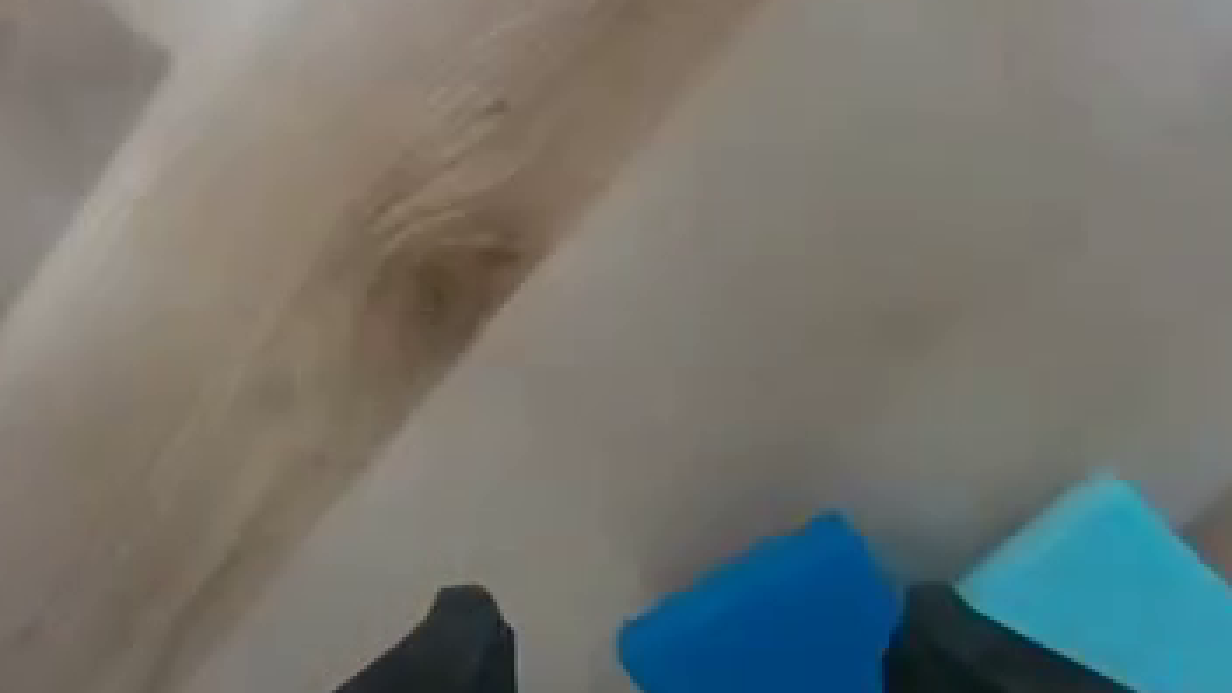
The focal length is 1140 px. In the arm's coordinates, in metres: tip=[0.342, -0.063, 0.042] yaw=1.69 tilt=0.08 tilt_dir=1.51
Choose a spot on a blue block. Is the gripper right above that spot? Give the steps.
Blue block: pixel (775, 684)
Spot straight below the gripper: (648, 491)
Gap right in the image ≈ 0.013 m
Gap up in the image ≈ -0.018 m
Image right, in the arm's axes = (cos(yaw), sin(yaw)) = (cos(1.69), sin(1.69)) = (-0.119, 0.993)
Image up, in the arm's axes = (-sin(yaw), cos(yaw)) = (-0.993, -0.119)
Move = gap right × image right + gap up × image up = 0.013 × (-0.119, 0.993) + (-0.018) × (-0.993, -0.119) = (0.016, 0.015) m
New position = tip + move = (0.342, -0.063) + (0.016, 0.015) = (0.358, -0.048) m
Distance to move = √(0.016² + 0.015²) = 0.022 m
Lined up (within 0.02 m)? 0.022 ≥ 0.02, so no
